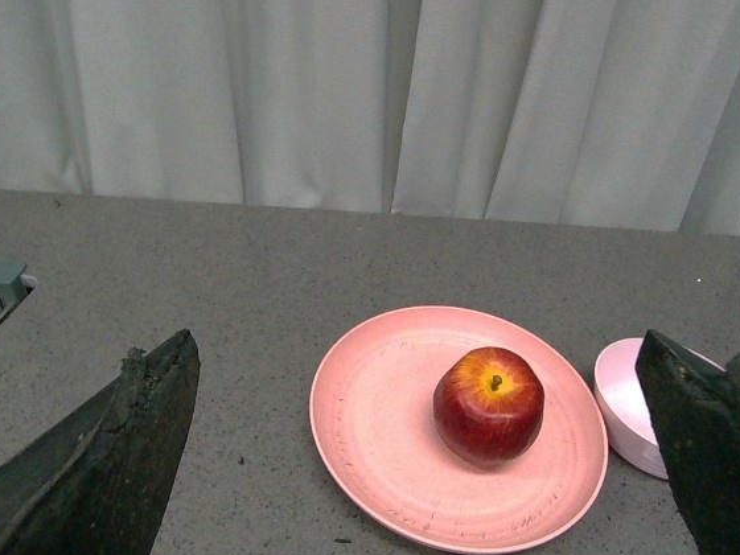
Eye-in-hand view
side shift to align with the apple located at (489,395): 7.7 cm to the right.
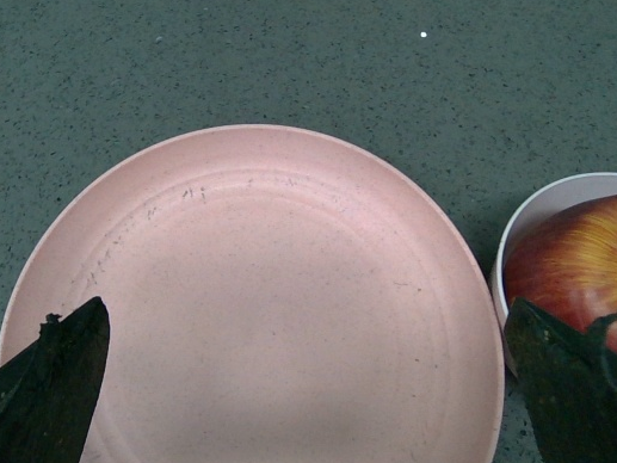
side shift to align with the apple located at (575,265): 10.9 cm to the right.
